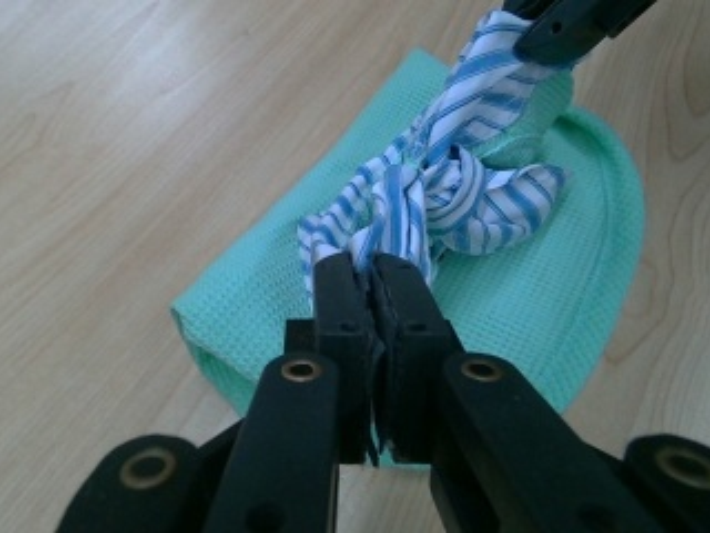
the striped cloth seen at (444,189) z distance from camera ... 141 millimeters
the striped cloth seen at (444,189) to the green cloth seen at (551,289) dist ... 68 millimeters
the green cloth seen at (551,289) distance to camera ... 181 millimeters
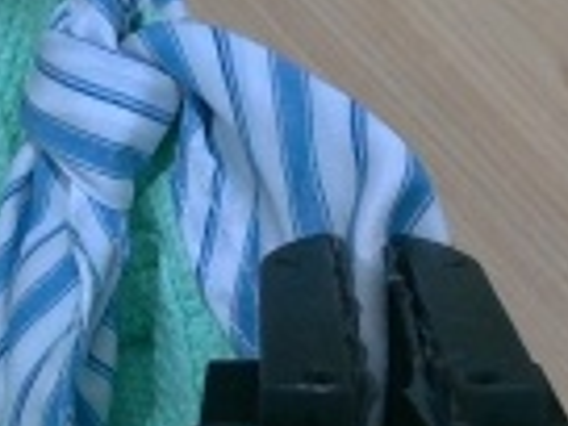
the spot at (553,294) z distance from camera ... 206 millimeters
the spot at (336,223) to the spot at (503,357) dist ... 23 millimeters
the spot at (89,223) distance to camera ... 102 millimeters
